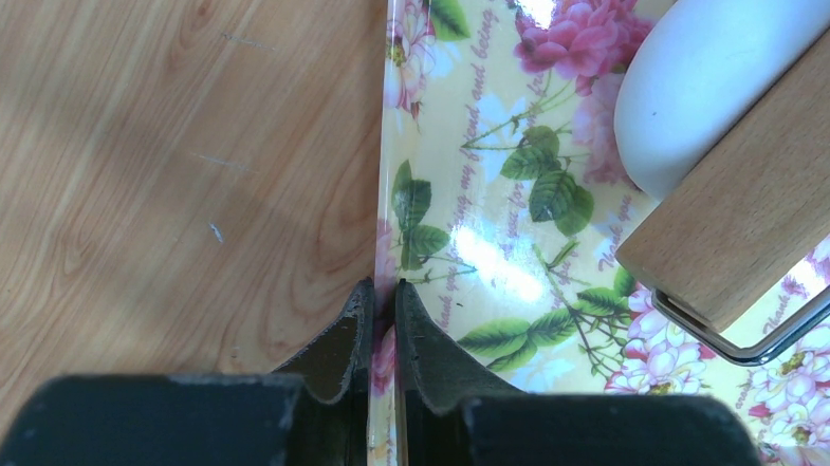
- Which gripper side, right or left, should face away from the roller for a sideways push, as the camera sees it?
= left
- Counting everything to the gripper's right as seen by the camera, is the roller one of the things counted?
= yes
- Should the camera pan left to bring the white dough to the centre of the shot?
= no
